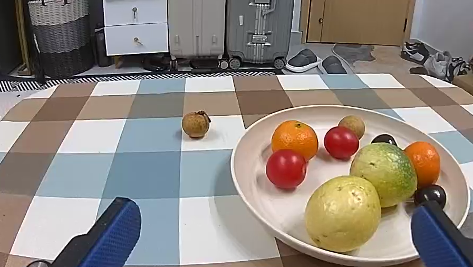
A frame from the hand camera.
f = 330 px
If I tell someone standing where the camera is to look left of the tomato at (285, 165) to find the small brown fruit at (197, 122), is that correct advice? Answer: yes
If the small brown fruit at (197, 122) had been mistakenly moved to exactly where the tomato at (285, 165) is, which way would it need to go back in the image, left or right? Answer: left
